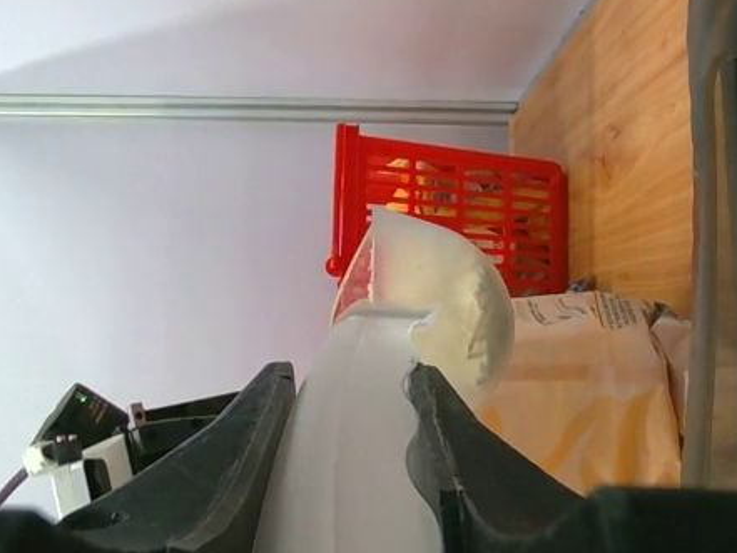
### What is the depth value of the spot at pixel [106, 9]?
807mm.

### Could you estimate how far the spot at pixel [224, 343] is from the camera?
1112mm.

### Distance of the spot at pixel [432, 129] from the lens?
1114mm.

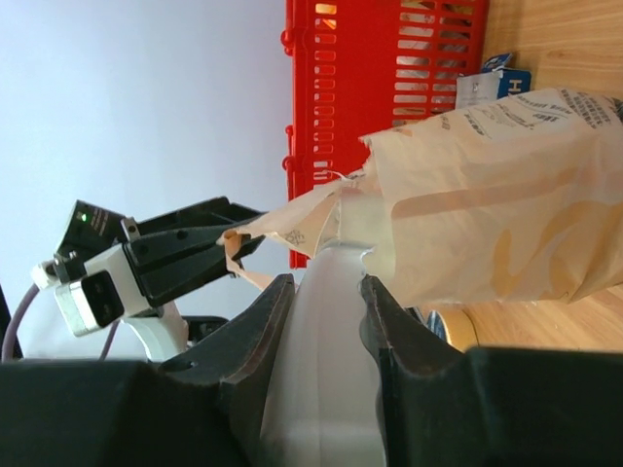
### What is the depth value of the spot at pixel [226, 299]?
1043mm.

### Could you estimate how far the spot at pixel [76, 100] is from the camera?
853mm.

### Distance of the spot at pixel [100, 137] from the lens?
882mm.

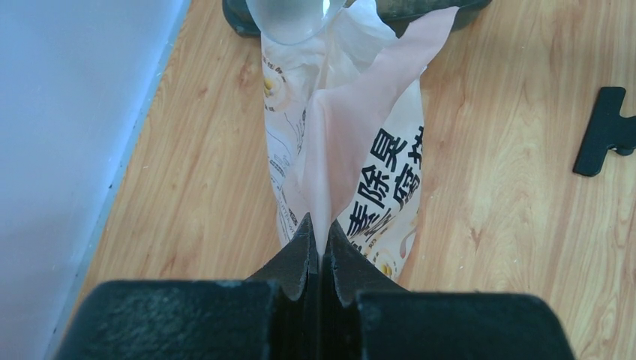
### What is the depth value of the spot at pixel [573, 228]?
330mm.

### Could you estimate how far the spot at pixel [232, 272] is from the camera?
417mm.

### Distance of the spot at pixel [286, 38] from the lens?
172mm.

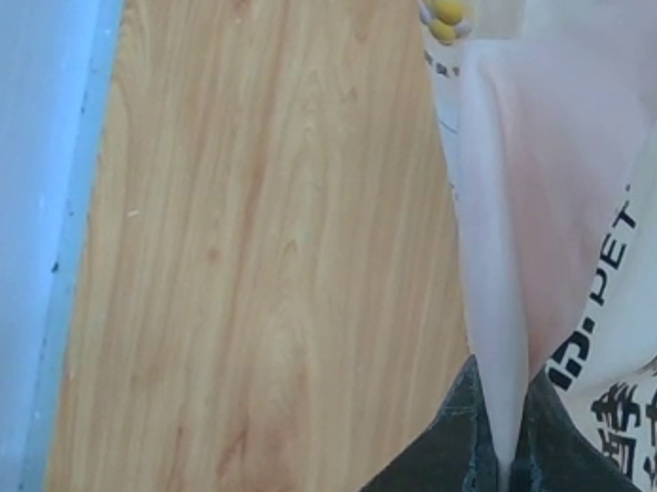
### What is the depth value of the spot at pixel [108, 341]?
532mm.

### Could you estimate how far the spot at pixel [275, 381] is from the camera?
469mm.

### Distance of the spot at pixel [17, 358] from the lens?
571mm.

